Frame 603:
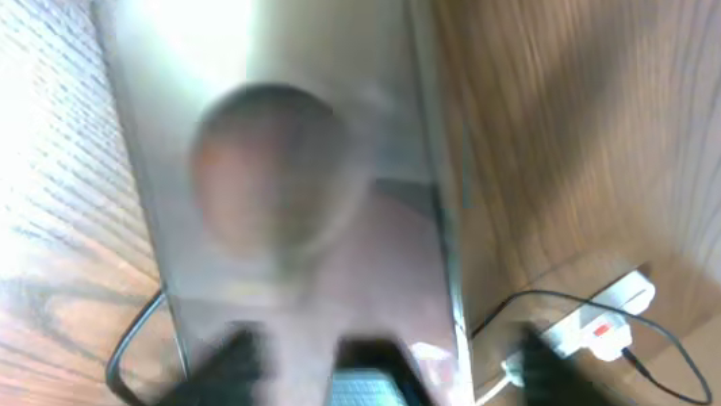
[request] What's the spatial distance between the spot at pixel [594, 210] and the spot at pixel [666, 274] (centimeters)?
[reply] 27.3 cm
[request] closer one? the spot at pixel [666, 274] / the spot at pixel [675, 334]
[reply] The spot at pixel [666, 274]
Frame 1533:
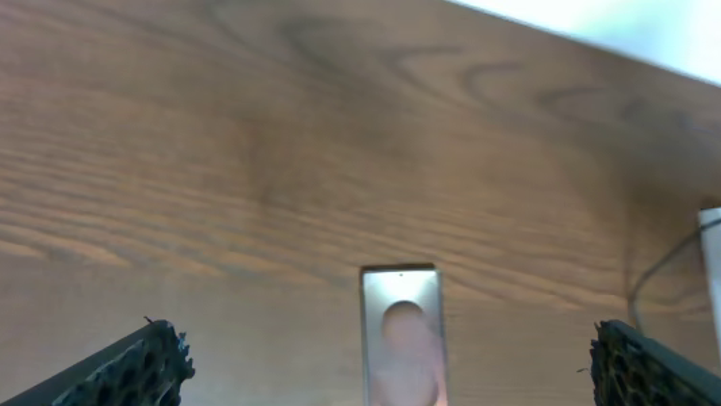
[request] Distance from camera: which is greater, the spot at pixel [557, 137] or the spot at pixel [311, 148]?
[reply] The spot at pixel [557, 137]
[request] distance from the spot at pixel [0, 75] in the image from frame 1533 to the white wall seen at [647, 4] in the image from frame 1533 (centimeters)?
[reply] 66.0 cm
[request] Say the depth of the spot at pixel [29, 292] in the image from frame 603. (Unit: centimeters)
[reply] 24.5 cm
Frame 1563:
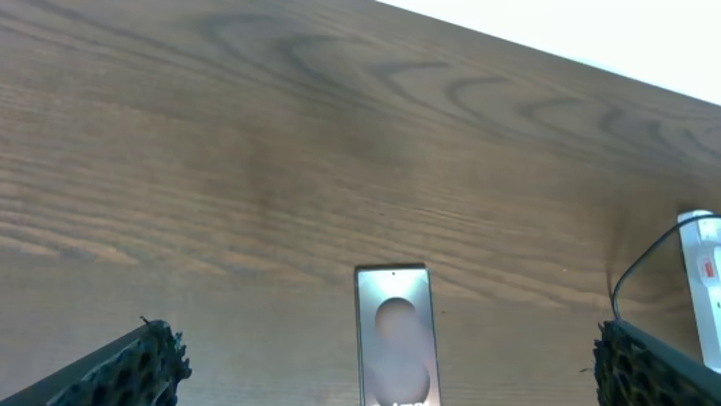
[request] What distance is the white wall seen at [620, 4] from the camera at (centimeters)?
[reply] 51.4 cm
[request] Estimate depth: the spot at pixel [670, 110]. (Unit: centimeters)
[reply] 64.7 cm
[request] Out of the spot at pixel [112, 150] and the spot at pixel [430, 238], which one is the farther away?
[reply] The spot at pixel [430, 238]
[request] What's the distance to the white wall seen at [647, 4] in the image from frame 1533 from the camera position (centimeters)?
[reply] 49.9 cm
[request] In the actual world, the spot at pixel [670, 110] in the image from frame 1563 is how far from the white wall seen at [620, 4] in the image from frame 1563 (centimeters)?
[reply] 22.9 cm
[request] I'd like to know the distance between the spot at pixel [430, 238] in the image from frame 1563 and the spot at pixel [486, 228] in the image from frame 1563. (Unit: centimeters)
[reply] 7.2 cm
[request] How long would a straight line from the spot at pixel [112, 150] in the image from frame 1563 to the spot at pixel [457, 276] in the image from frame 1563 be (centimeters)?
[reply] 35.4 cm
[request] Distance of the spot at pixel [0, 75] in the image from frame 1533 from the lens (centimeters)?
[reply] 36.3 cm
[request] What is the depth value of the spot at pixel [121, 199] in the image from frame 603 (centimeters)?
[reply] 22.8 cm
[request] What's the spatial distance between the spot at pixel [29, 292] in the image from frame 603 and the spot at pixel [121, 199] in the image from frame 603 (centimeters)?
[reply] 7.8 cm
